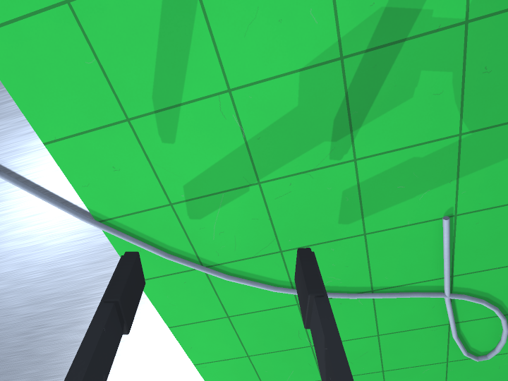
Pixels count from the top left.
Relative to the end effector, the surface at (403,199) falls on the right.
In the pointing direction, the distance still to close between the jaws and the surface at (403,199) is 2.3 cm.
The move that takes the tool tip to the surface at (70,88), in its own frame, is 6.1 cm left, 7.7 cm up and 2.8 cm forward.
